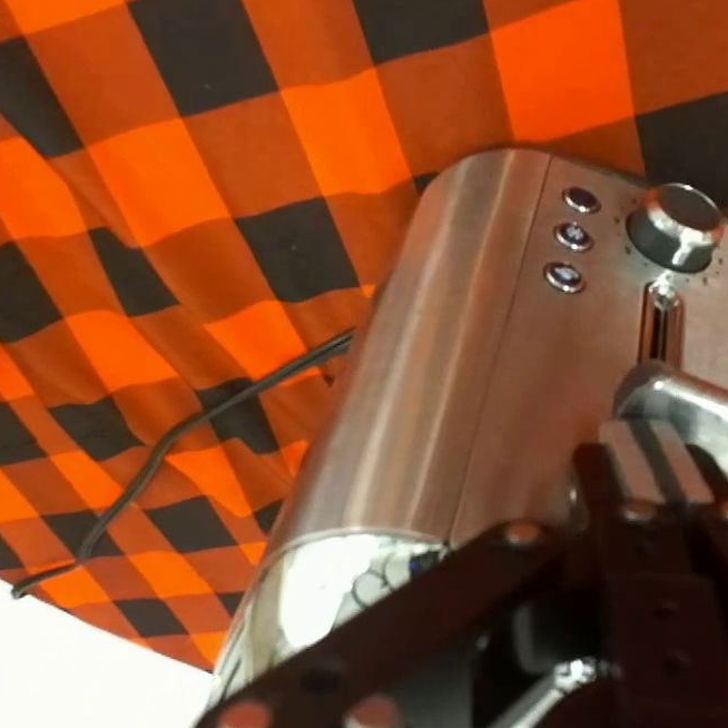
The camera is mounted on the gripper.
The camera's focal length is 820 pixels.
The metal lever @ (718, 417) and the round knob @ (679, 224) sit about 0.081 m from each other.
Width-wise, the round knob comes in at 0.026 m.
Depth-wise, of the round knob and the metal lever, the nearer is the metal lever.
